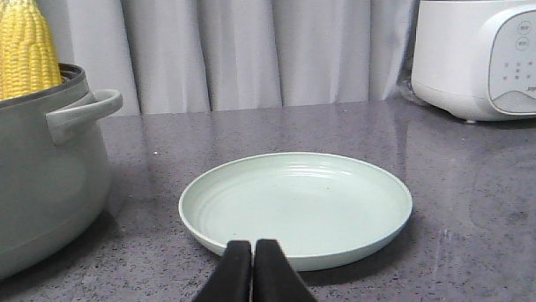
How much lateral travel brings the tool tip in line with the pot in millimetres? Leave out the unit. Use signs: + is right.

-147

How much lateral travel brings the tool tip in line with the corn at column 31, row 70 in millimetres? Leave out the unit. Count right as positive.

-183

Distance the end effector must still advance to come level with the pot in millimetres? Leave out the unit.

191

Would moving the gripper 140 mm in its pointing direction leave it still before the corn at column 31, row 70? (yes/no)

Yes.

